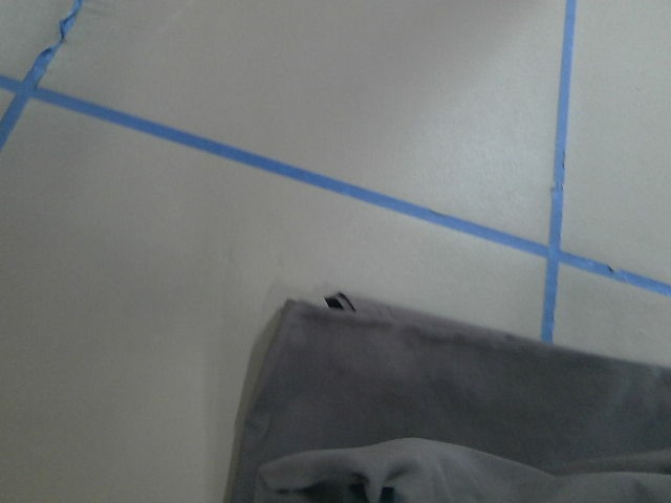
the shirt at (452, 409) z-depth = 32.6 centimeters
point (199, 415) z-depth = 29.7 centimeters
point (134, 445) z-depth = 28.5 centimeters
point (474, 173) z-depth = 38.6 centimeters
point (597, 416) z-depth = 34.4 centimeters
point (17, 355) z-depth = 28.8 centimeters
